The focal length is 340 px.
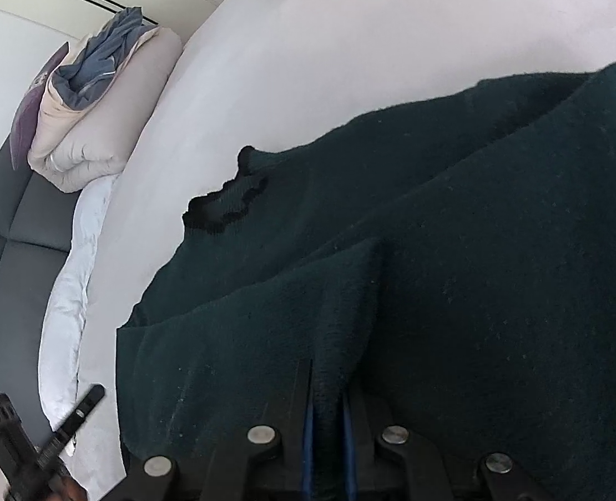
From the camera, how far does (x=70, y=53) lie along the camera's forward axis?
867mm

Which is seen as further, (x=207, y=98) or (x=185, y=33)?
(x=185, y=33)

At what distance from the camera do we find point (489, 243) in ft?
0.30

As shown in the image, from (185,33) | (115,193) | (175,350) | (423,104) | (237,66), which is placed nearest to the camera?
(423,104)

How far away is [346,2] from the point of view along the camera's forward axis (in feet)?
0.85

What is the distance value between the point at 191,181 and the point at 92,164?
978 millimetres

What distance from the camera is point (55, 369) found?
0.81m

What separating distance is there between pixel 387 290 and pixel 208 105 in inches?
17.53

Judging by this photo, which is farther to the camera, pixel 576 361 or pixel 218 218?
pixel 218 218

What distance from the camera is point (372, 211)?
0.14m

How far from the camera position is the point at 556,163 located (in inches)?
3.17

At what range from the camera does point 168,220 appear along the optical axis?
41.0 cm

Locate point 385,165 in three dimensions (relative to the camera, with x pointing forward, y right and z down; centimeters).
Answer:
(14.0, 3.3, -3.6)

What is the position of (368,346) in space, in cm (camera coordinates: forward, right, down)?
(11.9, 2.2, 3.5)

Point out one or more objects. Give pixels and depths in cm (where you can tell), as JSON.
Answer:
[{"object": "garment", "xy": [517, 256], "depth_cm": 8.5}, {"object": "grey headboard", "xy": [1, 273]}]

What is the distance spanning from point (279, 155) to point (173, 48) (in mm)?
1324

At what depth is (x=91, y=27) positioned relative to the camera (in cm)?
168.8

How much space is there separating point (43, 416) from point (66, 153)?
3.468 ft
